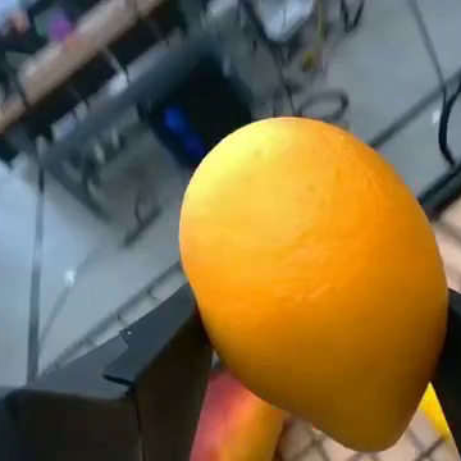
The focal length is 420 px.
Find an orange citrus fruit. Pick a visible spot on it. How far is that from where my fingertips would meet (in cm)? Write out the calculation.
Where the fingertips would meet: pixel (313, 307), depth ~ 11.0 cm
Orange citrus fruit: pixel (313, 277), depth ~ 7.4 cm
Forward = object depth - fingertip depth = 7.4 - 11.0 = -3.6 cm
Right of the fingertips ~ -0.3 cm
Down from the fingertips ~ -1.2 cm
Distance = sqrt(forward**2 + right**2 + down**2) = sqrt((-3.6)**2 + (-0.3)**2 + (-1.2)**2) = 3.8 cm
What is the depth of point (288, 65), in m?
2.743
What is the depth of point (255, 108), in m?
2.601
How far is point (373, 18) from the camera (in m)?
2.619
